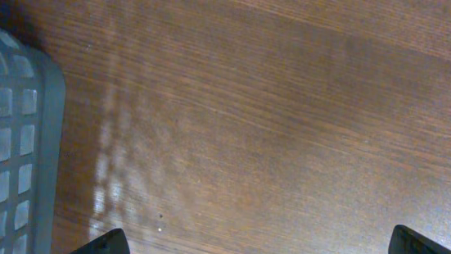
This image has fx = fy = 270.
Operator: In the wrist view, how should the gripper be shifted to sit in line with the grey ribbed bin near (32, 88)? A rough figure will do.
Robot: left 20 centimeters, up 2 centimeters
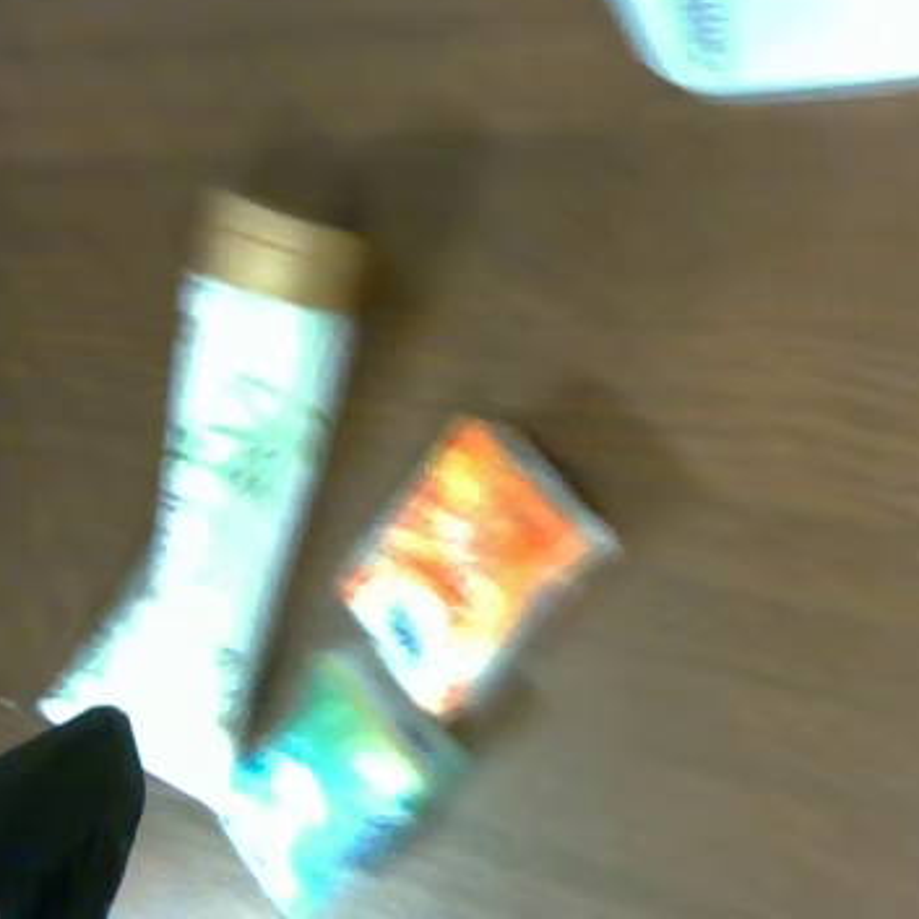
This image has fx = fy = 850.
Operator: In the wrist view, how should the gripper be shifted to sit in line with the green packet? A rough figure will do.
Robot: left 6 centimeters, down 12 centimeters
